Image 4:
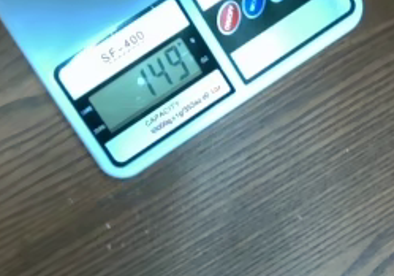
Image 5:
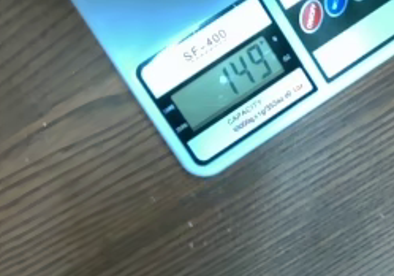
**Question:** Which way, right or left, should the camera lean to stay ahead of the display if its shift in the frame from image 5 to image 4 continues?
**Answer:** left

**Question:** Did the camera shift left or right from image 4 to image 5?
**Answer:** left

